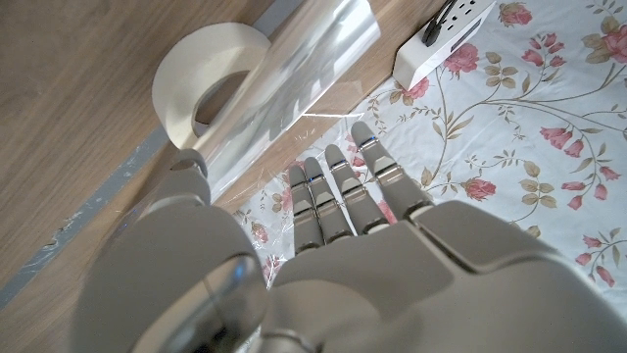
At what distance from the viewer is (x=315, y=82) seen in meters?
0.140

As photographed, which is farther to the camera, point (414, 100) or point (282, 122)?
point (414, 100)

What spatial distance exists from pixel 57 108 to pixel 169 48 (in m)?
0.074

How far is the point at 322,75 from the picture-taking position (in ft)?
0.451

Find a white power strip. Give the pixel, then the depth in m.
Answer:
[446, 39], 0.324 m

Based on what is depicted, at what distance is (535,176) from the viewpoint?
1.072 feet

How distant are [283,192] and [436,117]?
308 millimetres

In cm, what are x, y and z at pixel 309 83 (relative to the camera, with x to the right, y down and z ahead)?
(0.0, -5.7, 13.9)

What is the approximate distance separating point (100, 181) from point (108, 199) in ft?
0.098

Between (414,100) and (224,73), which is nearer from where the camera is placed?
(224,73)

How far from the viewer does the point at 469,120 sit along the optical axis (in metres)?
0.361

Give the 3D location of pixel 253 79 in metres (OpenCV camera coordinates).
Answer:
(-0.037, -0.063, 0.146)

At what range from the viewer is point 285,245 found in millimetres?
444

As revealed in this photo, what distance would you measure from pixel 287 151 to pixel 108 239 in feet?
0.889

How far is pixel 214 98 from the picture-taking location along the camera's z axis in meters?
0.176

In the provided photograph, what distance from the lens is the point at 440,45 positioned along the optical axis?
326 millimetres

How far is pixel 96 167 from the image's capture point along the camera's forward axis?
180mm
